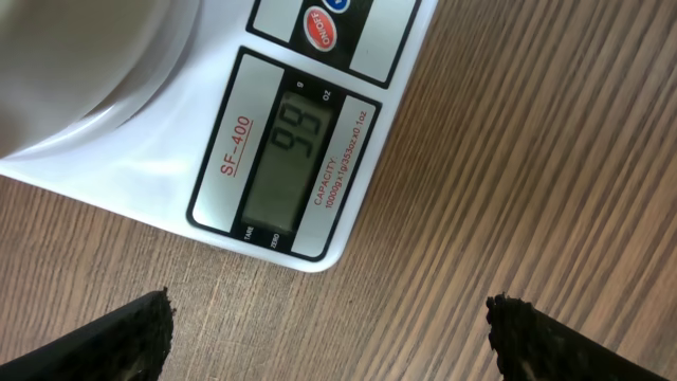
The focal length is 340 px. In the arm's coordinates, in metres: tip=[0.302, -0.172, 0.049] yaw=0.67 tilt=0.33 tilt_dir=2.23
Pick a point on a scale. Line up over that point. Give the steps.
Scale: pixel (236, 164)
Spot straight below the gripper: (336, 260)
Gap right in the image ≈ -0.038 m
Gap up in the image ≈ 0.039 m
Image right, in the arm's axes = (cos(yaw), sin(yaw)) = (cos(0.67), sin(0.67)) = (0.784, 0.621)
Image up, in the arm's axes = (-sin(yaw), cos(yaw)) = (-0.621, 0.784)
Move = gap right · image right + gap up · image up = -0.038 · (0.784, 0.621) + 0.039 · (-0.621, 0.784) = (-0.054, 0.007) m
Goal = tip + move = (0.302, -0.172) + (-0.054, 0.007) = (0.248, -0.165) m
Distance to move = √((-0.054)² + 0.007²) = 0.054 m
Already lined up (within 0.02 m)? 0.054 ≥ 0.02, so no
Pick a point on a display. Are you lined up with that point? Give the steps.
Display: pixel (282, 176)
Spot straight below the gripper: (336, 260)
Gap right in the image ≈ -0.021 m
Gap up in the image ≈ 0.035 m
Image right, in the arm's axes = (cos(yaw), sin(yaw)) = (cos(0.67), sin(0.67)) = (0.784, 0.621)
Image up, in the arm's axes = (-sin(yaw), cos(yaw)) = (-0.621, 0.784)
Move = gap right · image right + gap up · image up = -0.021 · (0.784, 0.621) + 0.035 · (-0.621, 0.784) = (-0.038, 0.014) m
Goal = tip + move = (0.302, -0.172) + (-0.038, 0.014) = (0.264, -0.158) m
Distance to move = √((-0.038)² + 0.014²) = 0.040 m
Lined up (within 0.02 m)? 0.040 ≥ 0.02, so no
